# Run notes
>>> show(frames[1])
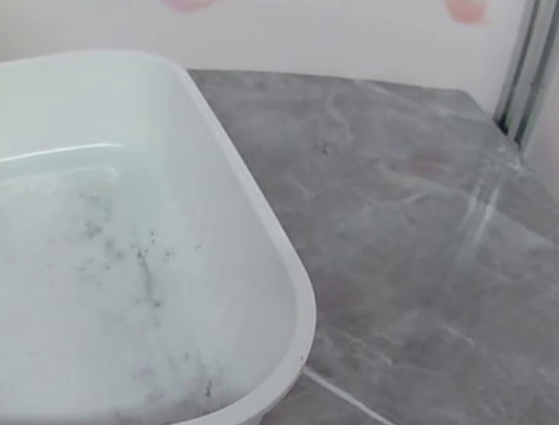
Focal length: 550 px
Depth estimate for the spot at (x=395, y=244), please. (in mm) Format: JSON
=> {"answer_mm": 293}
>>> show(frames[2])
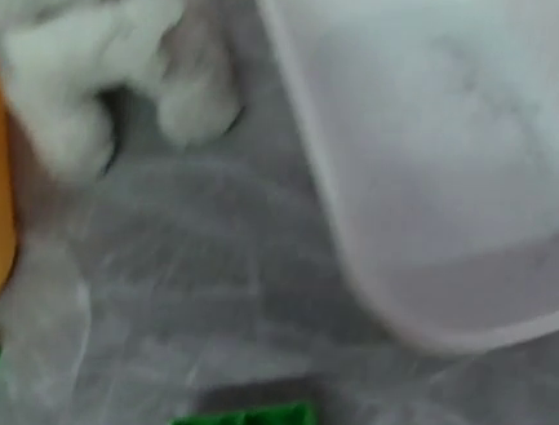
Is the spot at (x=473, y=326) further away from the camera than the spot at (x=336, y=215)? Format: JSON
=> {"answer": true}
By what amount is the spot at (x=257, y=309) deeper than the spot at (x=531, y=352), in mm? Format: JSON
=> {"answer_mm": 35}
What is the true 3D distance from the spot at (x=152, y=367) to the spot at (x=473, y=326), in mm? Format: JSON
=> {"answer_mm": 158}
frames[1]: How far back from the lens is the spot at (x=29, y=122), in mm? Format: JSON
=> {"answer_mm": 292}
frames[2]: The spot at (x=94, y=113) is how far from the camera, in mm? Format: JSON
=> {"answer_mm": 308}
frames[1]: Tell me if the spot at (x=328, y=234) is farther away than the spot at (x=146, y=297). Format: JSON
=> {"answer": true}
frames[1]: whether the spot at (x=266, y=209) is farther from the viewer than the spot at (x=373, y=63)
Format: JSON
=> {"answer": false}
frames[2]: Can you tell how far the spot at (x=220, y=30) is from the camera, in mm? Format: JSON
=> {"answer_mm": 348}
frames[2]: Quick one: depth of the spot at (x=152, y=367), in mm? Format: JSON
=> {"answer_mm": 261}
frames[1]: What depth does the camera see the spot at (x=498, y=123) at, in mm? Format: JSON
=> {"answer_mm": 494}
